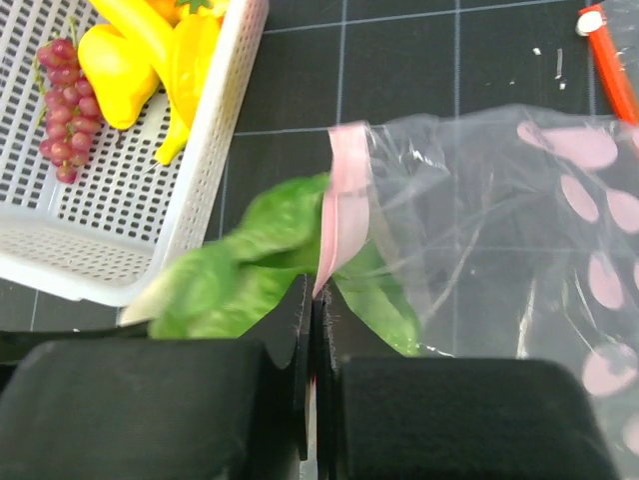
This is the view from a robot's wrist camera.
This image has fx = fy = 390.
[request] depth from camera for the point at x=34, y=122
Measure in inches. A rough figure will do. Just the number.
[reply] 15
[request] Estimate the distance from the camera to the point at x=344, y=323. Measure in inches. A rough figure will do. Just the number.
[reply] 3
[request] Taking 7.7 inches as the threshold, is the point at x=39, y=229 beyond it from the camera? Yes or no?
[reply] Yes
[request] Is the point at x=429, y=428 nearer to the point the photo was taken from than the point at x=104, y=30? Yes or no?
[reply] Yes
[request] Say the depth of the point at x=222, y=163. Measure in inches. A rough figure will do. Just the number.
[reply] 14
